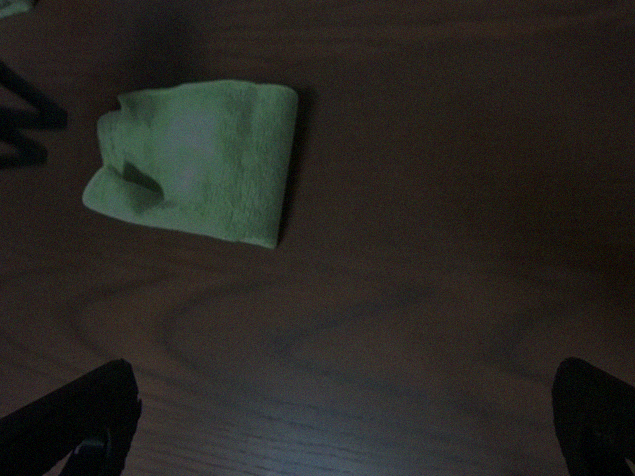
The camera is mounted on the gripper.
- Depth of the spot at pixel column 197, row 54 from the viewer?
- about 38.7 cm
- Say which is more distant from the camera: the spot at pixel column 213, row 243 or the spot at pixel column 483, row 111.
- the spot at pixel column 213, row 243
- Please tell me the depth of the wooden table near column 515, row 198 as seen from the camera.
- about 25.8 cm
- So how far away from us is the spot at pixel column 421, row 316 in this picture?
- about 26.0 cm
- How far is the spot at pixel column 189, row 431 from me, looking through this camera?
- about 29.4 cm
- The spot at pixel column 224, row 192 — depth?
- about 30.0 cm
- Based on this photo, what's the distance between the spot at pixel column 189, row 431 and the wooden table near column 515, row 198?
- about 26.2 cm
